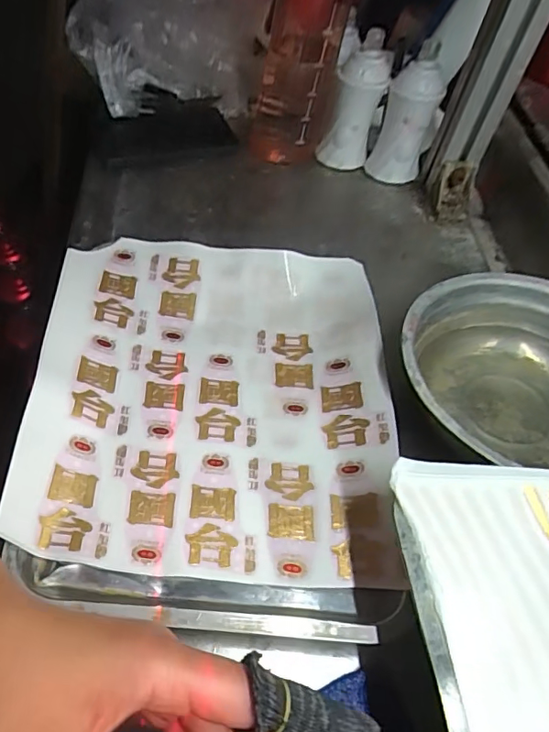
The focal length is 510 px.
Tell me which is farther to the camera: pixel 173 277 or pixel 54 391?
pixel 173 277

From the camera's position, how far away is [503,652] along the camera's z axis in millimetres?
271

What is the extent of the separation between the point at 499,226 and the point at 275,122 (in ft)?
0.944

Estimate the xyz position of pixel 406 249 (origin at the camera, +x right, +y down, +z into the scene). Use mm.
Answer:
(128, -112, 603)

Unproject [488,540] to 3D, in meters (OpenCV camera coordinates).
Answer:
(0.121, 0.104, 0.309)

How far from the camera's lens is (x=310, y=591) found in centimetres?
31.1

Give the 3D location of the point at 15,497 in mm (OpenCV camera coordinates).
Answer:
(-163, 82, 289)

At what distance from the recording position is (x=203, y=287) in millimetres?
480

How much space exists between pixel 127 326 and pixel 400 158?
0.392m

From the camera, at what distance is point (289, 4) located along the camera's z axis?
60.9 centimetres

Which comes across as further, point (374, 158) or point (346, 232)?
point (374, 158)

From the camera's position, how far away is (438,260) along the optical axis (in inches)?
23.27

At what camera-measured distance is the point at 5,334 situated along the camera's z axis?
759 millimetres

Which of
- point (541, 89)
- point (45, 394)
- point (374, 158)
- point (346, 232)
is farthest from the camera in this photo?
point (541, 89)

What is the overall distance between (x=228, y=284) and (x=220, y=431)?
15.8cm

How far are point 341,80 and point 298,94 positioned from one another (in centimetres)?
5.0

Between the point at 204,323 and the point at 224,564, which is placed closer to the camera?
the point at 224,564

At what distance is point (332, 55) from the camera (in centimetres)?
61.2

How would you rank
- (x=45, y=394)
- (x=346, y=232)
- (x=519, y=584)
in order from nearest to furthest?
(x=519, y=584)
(x=45, y=394)
(x=346, y=232)

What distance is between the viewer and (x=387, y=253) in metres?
0.600

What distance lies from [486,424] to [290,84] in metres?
0.454

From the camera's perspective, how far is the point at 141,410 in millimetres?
384

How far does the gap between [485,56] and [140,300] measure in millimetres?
396
